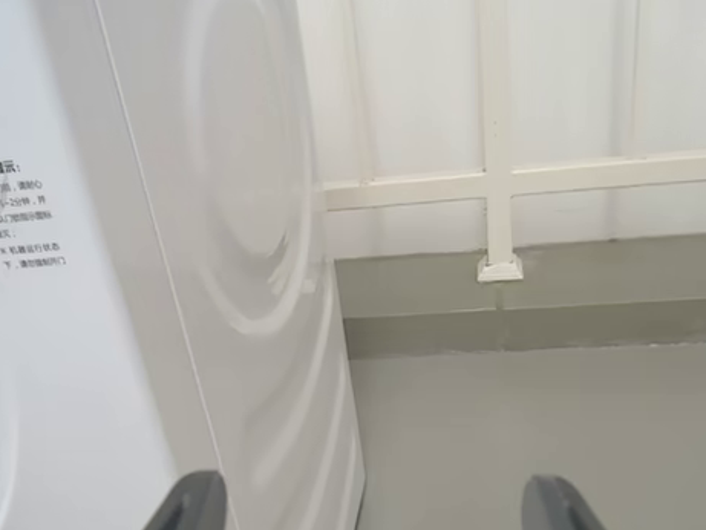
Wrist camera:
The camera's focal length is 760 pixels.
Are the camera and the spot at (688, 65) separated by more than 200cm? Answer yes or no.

no

